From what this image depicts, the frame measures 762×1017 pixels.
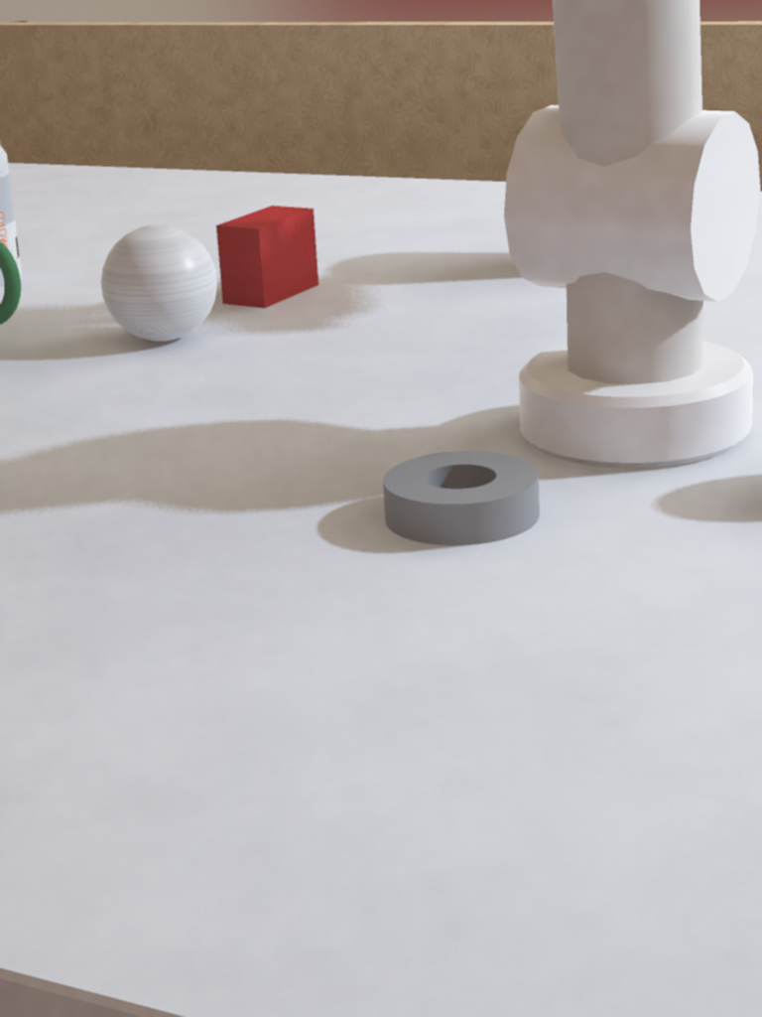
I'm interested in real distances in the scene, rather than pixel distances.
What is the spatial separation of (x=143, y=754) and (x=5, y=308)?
538mm

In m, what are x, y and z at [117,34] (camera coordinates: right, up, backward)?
(-0.260, 0.468, -1.851)

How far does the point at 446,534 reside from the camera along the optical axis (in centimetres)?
80.2

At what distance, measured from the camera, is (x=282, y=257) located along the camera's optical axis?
1207mm

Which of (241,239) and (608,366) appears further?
(241,239)

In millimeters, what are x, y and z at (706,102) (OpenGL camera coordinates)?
(281, 350, -1615)

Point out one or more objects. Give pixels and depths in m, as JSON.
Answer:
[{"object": "ball", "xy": [159, 282], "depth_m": 1.096}]

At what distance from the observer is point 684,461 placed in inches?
34.67

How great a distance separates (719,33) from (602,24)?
2.658 feet

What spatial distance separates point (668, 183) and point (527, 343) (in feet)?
0.86

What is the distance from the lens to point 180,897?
1.822 feet

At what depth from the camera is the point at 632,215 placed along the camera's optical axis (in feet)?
2.77

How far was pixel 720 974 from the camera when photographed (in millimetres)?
505

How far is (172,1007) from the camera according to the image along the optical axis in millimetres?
504

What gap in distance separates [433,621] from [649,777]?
0.15 meters

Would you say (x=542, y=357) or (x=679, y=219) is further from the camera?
(x=542, y=357)

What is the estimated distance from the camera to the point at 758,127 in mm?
1602

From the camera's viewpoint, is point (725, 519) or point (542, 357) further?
point (542, 357)
